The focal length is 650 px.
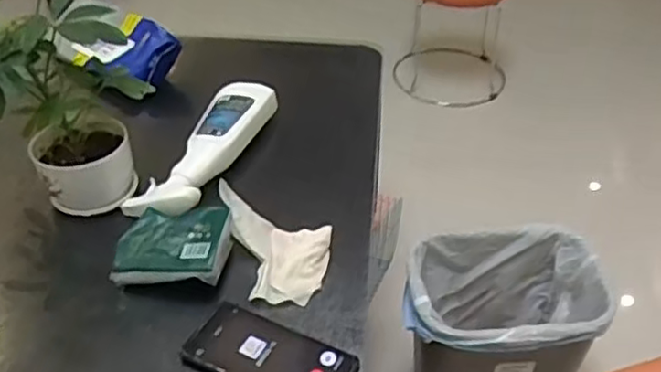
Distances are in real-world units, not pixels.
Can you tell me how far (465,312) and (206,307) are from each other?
1.792ft

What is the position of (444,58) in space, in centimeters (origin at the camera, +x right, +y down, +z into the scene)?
(39.7, -44.4, 222.1)

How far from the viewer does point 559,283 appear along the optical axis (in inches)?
41.68

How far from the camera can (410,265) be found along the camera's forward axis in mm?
995

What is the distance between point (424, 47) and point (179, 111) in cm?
138.4

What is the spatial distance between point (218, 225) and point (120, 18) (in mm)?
476

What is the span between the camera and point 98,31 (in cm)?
72.8

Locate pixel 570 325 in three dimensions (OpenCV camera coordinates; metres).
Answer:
(0.334, 0.195, 0.886)

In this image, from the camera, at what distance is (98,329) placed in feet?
2.30

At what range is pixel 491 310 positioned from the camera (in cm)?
112.9

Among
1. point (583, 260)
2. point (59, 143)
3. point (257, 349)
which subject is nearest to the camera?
point (257, 349)

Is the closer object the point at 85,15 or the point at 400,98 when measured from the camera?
the point at 85,15

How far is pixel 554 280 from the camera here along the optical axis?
43.29 inches

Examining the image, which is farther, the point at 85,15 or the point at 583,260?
the point at 583,260

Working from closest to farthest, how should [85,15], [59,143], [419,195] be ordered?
1. [85,15]
2. [59,143]
3. [419,195]

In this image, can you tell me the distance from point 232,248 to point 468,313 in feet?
1.70

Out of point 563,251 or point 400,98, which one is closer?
point 563,251

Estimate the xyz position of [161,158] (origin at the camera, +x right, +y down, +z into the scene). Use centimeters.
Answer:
(-28.0, -4.7, 113.3)

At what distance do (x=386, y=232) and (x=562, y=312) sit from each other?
0.33 metres

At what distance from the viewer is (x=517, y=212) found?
1979 mm

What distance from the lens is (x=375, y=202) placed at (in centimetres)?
97.6

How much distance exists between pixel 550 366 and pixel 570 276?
0.771 ft

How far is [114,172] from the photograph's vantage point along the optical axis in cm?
84.7
